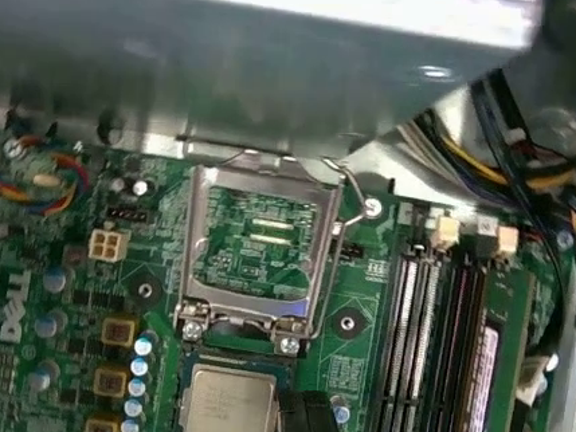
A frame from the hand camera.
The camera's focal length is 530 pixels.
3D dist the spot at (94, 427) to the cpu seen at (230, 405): 1.9 in.
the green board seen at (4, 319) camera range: 7.6 in.
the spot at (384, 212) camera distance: 7.8 in.
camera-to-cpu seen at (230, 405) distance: 7.6 in.
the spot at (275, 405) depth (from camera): 7.6 in.
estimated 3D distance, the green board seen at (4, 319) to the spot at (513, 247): 7.2 in.
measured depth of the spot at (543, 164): 7.9 in.
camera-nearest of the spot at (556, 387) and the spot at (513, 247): The spot at (513, 247).
